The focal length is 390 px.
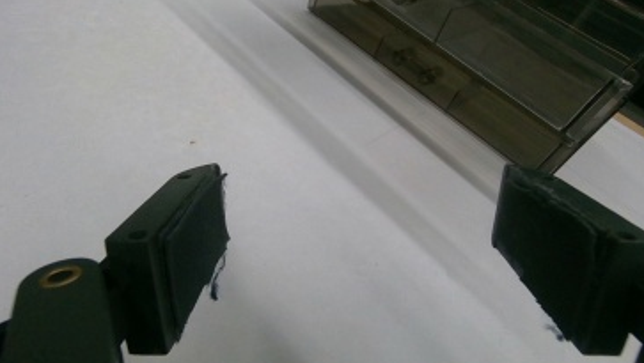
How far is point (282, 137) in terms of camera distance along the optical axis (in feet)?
0.68

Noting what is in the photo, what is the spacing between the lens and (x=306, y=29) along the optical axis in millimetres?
301

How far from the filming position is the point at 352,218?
0.596ft

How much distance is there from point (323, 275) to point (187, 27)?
0.629 feet

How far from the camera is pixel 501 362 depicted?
0.504 ft

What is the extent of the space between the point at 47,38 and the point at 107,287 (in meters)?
0.20

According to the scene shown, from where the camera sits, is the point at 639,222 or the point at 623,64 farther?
the point at 639,222

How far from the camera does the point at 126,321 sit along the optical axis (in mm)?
67

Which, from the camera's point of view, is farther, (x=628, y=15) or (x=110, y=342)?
(x=628, y=15)

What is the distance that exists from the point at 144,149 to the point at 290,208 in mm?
70

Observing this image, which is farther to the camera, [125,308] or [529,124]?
[529,124]

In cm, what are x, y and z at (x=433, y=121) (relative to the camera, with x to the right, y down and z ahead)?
(7.8, -4.2, 26.5)

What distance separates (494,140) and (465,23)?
0.11 metres

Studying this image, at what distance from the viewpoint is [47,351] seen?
0.158 feet

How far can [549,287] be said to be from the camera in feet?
0.27

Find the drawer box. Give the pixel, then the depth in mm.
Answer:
(495, 45), 172 mm

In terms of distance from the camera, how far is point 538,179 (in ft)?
0.30

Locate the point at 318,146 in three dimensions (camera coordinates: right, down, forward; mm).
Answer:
(-2, -19, 210)
